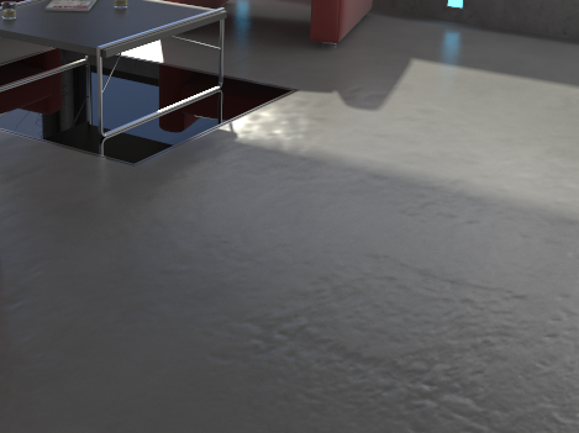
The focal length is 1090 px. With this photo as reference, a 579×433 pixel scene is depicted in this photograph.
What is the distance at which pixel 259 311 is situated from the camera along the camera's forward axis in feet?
11.6

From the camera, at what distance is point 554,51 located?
6.74m

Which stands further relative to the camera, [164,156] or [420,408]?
[164,156]

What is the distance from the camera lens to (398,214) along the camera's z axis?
14.2 ft

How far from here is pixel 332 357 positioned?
3.31 metres

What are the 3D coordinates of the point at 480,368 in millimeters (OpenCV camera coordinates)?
(549, 437, 3305)

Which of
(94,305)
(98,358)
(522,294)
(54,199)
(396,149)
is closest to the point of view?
(98,358)

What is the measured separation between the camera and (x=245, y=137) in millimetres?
5081

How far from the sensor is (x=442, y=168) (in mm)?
4814

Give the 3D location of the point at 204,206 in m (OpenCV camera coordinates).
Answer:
(-0.33, -0.04, 4.31)

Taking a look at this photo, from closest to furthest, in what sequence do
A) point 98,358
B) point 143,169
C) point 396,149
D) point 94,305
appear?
point 98,358 → point 94,305 → point 143,169 → point 396,149

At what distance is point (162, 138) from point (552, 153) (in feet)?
5.75

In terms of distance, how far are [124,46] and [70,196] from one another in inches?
36.4

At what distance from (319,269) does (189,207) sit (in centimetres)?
69

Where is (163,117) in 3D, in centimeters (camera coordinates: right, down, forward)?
(-61, -48, 531)

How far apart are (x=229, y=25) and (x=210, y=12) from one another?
62.6 inches

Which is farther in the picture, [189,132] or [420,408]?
[189,132]

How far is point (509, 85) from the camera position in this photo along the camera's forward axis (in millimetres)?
6026

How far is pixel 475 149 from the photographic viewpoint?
5052 mm

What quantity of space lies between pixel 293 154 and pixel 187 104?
0.87 metres

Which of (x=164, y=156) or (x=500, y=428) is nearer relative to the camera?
(x=500, y=428)

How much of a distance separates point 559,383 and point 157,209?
1.70 meters

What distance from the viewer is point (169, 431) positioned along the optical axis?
2913 millimetres
